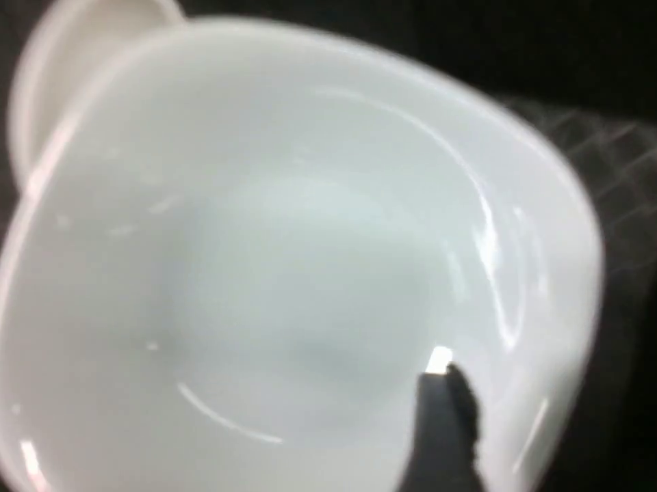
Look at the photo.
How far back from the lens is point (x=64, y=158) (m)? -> It's roughly 0.171 meters from the lens.
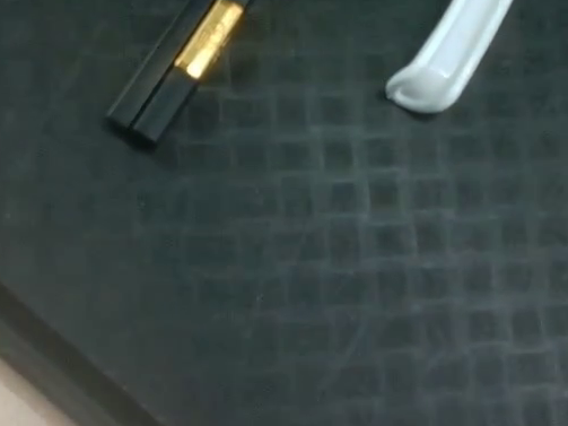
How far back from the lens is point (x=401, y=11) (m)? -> It's roughly 0.254 meters from the lens.
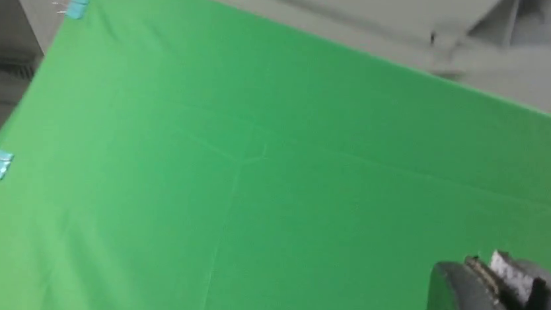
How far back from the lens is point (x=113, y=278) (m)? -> It's roughly 0.719 meters from the lens.
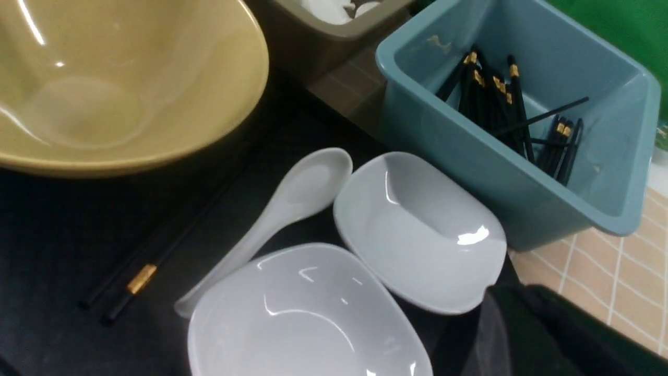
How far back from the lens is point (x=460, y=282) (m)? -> It's roughly 0.342 meters from the lens.
